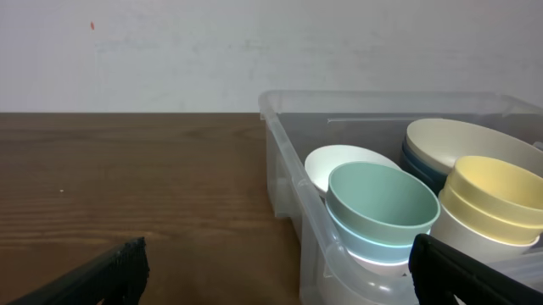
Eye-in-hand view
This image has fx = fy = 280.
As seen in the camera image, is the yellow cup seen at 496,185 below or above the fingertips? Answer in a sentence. In the camera image, the yellow cup seen at 496,185 is above the fingertips.
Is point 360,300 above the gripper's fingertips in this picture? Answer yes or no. No.
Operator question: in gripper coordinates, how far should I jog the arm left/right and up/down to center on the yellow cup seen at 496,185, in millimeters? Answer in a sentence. In the gripper's frame, pointing the fingers straight at the yellow cup seen at 496,185 calls for a shift of 208 millimeters right and 67 millimeters down.
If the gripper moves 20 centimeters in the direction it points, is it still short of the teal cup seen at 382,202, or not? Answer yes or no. no
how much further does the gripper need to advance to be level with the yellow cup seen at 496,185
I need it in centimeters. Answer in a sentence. The yellow cup seen at 496,185 lies ahead of the gripper tips, along the gripper axis, by 14.4 centimeters.
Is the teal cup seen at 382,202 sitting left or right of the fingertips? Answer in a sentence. For alignment with the teal cup seen at 382,202, the direction of travel is right.
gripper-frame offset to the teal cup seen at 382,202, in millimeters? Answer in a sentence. Measured from the fingertips in the gripper's frame, the teal cup seen at 382,202 lies 92 millimeters right, 67 millimeters down and 118 millimeters forward.
